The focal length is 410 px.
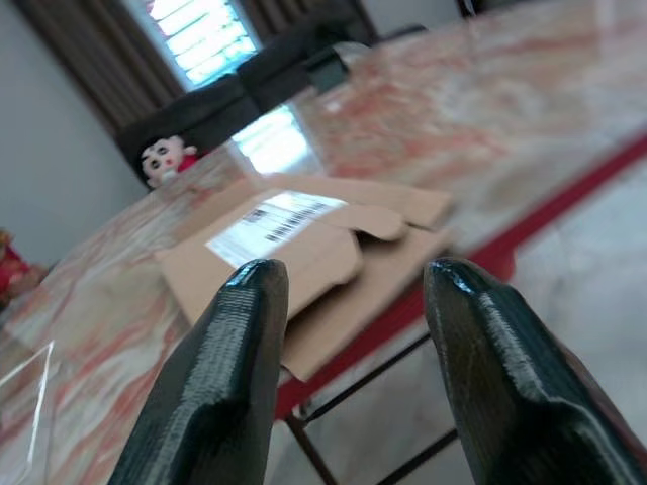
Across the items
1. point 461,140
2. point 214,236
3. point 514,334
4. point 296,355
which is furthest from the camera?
point 214,236

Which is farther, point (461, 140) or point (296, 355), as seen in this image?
point (461, 140)

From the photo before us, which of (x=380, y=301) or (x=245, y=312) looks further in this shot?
(x=380, y=301)

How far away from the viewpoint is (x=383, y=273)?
215mm

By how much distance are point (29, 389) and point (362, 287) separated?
1.079ft

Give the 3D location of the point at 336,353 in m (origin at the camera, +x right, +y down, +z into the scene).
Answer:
(0.005, 0.053, 0.193)

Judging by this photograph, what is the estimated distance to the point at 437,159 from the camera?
303 mm

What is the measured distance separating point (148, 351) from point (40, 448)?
0.273 feet

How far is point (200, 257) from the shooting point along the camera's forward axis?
0.346 meters

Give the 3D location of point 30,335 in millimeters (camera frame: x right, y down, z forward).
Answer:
(-363, 116, 501)

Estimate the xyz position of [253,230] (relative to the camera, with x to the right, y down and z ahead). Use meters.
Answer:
(-0.059, -0.009, 0.335)

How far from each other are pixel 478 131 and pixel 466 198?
0.089 metres

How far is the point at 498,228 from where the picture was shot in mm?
212

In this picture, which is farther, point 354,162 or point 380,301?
point 354,162

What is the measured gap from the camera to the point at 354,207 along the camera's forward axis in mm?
275

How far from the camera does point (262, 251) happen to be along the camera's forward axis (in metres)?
0.287

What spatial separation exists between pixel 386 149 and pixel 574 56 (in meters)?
0.166

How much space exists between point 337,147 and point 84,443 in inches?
13.84

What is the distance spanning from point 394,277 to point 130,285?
13.70 inches

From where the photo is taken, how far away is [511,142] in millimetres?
268

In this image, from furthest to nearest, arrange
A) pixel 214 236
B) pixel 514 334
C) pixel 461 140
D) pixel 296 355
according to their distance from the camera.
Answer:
pixel 214 236, pixel 461 140, pixel 296 355, pixel 514 334

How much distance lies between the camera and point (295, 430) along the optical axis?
70.1 centimetres

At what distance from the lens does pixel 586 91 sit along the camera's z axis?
0.272 meters
